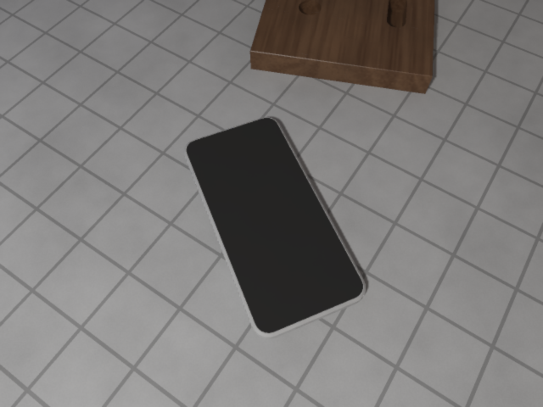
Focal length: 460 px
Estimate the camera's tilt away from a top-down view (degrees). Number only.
29
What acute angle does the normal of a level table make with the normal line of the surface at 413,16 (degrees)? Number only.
0
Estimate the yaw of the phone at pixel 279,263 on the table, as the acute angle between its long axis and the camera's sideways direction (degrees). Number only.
67
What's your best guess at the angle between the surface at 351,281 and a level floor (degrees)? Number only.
0
